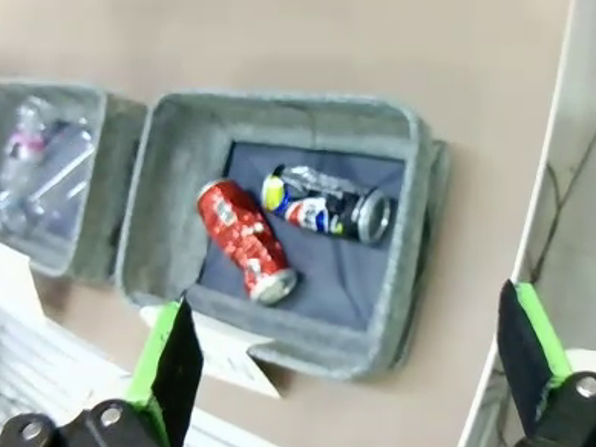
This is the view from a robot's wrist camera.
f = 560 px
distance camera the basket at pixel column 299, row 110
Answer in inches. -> 19.6 in.
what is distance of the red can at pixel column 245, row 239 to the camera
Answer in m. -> 0.539 m.
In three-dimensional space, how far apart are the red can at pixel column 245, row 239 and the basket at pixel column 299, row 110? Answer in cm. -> 13.5 cm.
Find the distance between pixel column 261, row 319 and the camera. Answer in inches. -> 21.3 in.
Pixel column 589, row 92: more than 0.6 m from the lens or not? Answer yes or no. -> Yes.
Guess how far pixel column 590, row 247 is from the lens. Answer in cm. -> 106.1 cm.
